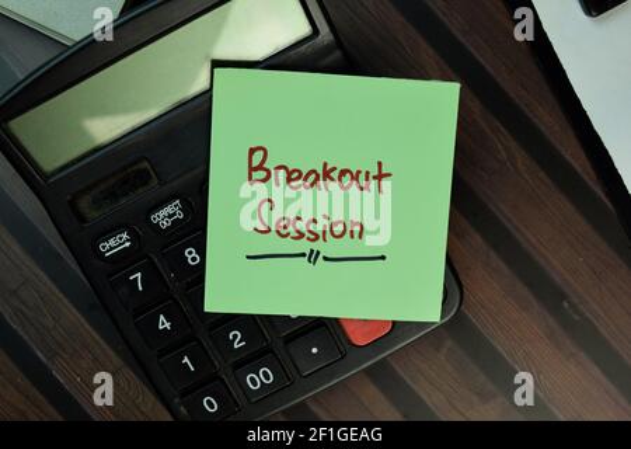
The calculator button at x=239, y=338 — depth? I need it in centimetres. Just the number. 36.1
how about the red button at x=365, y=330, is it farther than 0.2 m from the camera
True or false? true
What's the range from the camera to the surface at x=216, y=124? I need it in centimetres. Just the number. 35.5
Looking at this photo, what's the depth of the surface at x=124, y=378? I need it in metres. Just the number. 0.383
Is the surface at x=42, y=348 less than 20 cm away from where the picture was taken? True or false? false
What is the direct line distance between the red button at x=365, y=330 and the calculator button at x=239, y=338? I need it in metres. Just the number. 0.042
